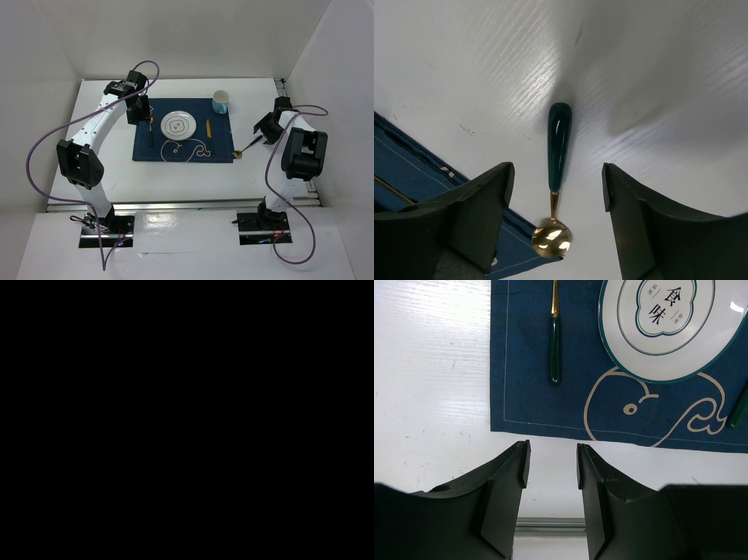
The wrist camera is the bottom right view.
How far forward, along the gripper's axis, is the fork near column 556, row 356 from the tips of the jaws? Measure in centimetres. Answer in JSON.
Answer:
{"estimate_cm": 16.2}
